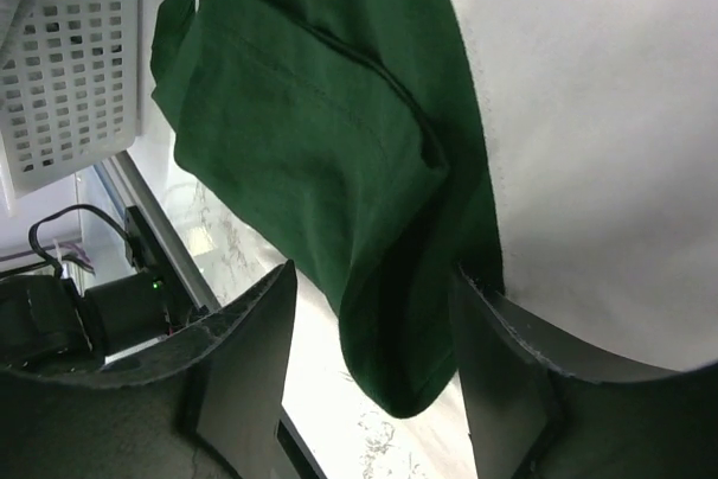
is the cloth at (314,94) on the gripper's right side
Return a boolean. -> false
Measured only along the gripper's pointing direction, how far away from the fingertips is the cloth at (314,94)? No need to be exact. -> Approx. 7cm.
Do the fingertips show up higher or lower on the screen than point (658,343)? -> Higher.
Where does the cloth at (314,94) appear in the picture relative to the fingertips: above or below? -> Above.
